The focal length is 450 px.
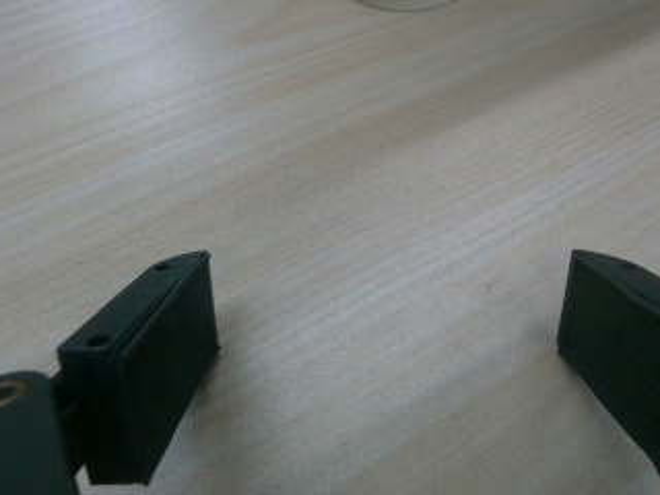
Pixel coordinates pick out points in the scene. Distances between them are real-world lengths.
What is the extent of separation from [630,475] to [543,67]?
0.124 meters

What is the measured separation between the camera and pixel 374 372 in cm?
10.2

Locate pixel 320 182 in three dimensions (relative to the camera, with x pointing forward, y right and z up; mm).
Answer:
(128, -2, 18)

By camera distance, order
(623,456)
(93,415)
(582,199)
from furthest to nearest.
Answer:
(582,199), (623,456), (93,415)

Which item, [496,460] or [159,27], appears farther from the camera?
[159,27]

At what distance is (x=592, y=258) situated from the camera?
3.18 inches

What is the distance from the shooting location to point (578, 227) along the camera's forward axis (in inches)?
4.64

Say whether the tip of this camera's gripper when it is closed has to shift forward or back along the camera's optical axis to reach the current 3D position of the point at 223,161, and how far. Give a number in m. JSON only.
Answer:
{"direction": "forward", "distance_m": 0.019}

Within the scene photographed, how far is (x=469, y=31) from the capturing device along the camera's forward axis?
157mm

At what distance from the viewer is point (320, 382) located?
0.333ft

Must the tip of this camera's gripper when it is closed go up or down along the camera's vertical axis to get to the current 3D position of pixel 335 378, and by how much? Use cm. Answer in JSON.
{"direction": "down", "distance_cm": 2.2}

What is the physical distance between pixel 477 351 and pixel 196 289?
64 millimetres

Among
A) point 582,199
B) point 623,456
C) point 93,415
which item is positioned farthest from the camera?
point 582,199

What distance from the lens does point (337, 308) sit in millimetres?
110

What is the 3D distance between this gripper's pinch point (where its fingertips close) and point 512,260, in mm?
32

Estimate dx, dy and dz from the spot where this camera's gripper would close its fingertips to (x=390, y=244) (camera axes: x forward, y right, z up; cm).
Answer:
(0.5, 0.0, 0.8)

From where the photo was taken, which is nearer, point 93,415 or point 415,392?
point 93,415

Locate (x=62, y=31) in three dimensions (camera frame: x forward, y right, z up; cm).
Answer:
(16.2, -9.4, 7.6)

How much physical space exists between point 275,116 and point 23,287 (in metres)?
0.082

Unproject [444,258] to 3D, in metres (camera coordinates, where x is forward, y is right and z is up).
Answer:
(0.115, 0.030, -0.003)

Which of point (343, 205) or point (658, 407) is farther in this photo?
point (343, 205)

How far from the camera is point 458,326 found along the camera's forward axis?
0.349 feet

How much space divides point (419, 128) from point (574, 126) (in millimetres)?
49

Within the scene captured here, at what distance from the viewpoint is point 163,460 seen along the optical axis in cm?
9.6

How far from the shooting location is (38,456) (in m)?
0.048

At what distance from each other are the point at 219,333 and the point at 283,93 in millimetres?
80
